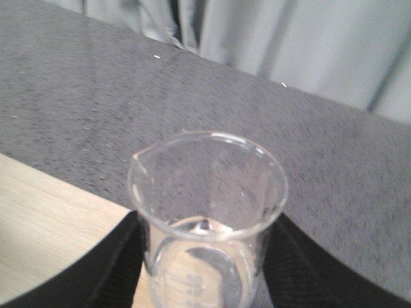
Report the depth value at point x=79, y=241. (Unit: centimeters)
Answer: 25.5 cm
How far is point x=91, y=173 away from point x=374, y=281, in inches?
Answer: 11.5 in
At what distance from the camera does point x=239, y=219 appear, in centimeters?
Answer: 11.2 cm
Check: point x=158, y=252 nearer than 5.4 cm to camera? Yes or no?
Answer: no
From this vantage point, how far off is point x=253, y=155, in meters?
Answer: 0.108 m
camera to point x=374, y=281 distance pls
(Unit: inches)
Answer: 11.4 in
